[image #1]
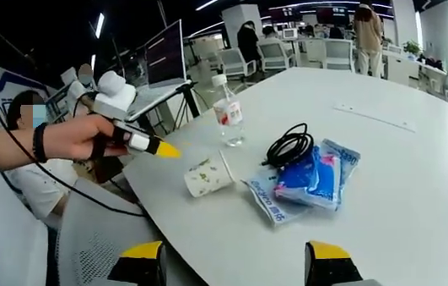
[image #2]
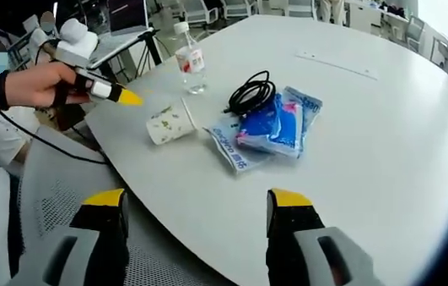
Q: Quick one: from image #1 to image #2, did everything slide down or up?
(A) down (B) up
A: B
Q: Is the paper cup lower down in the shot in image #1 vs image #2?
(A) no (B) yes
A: B
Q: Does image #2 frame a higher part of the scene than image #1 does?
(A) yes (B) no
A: B
